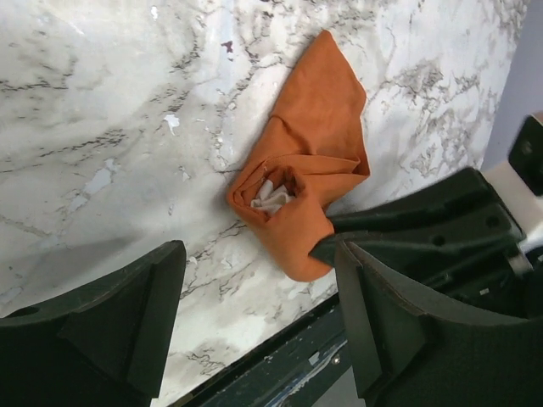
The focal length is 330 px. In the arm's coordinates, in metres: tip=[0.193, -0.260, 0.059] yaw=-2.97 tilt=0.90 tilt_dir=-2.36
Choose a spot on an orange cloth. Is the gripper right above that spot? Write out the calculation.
Orange cloth: at (310, 152)
Spot straight below the gripper: (197, 217)
Offset right in the image ~ 0.077 m
Offset up in the image ~ 0.025 m
Image right, in the arm's axes = (cos(yaw), sin(yaw)) = (cos(-2.97), sin(-2.97)) = (-0.985, -0.171)
Image up, in the arm's axes = (-sin(yaw), cos(yaw)) = (0.171, -0.985)
Move = offset right * image right + offset up * image up = 0.077 * (-0.985, -0.171) + 0.025 * (0.171, -0.985) = (-0.072, -0.038) m
Goal = tip + move = (0.193, -0.260) + (-0.072, -0.038) = (0.121, -0.298) m
Distance to move = sqrt((-0.072)**2 + (-0.038)**2) = 0.081 m
Lined up (within 0.02 m)? 0.081 >= 0.02, so no
